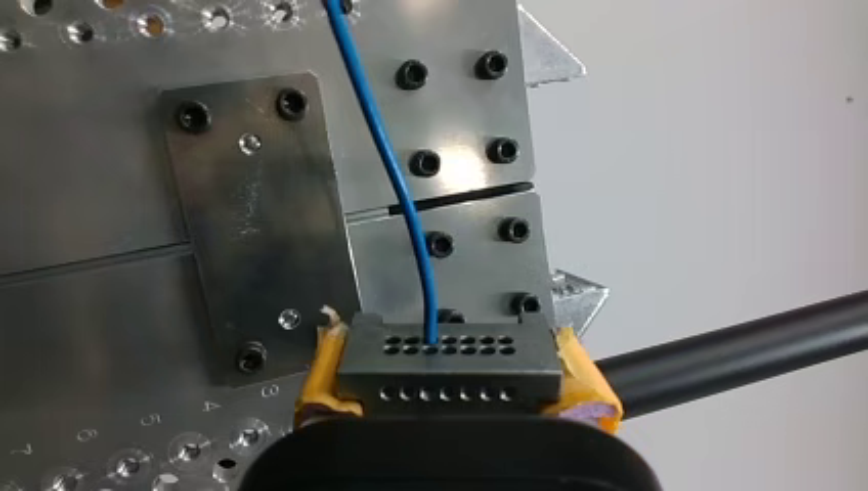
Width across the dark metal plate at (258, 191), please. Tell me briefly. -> The dark metal plate at (258, 191) is roughly 4.8cm across.
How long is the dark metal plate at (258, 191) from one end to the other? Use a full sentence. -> Tip to tip, the dark metal plate at (258, 191) measures about 9.6cm.
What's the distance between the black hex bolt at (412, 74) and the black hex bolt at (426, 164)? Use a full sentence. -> The distance of the black hex bolt at (412, 74) from the black hex bolt at (426, 164) is about 3.1cm.
